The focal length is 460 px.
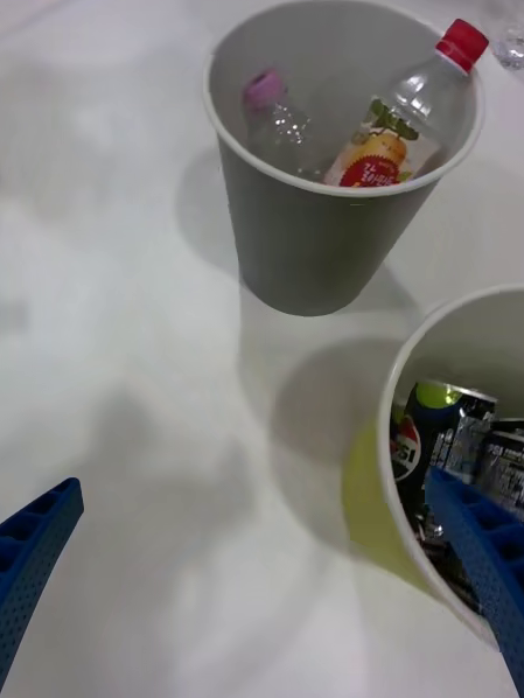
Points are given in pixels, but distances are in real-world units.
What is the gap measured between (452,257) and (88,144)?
1.598 ft

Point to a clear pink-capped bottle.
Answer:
(270, 106)

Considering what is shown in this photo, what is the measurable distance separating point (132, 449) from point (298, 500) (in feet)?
0.558

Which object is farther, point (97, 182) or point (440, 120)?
point (97, 182)

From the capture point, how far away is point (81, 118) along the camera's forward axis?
616 millimetres

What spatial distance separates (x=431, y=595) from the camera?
1.356ft

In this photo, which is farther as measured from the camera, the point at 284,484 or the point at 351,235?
the point at 284,484

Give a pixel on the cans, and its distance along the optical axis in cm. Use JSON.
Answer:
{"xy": [473, 441], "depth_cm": 28.3}

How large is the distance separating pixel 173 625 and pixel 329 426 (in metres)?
0.234

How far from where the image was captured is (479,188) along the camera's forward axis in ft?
1.982

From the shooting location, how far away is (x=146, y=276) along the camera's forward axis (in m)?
0.529

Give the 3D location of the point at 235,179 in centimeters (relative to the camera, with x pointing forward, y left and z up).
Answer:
(35.1, 2.1, 13.0)

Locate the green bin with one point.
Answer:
(372, 494)

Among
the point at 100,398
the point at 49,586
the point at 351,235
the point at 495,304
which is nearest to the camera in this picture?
the point at 495,304

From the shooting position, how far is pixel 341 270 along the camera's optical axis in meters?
0.416

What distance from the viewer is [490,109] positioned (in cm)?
66.2

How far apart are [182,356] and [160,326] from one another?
0.044 m

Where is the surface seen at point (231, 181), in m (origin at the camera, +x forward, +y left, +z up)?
(0.360, 0.024, 0.131)

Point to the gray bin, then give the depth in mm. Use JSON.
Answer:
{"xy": [305, 243], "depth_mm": 369}

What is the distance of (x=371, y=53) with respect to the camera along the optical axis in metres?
0.403

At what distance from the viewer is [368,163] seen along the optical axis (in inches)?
14.27
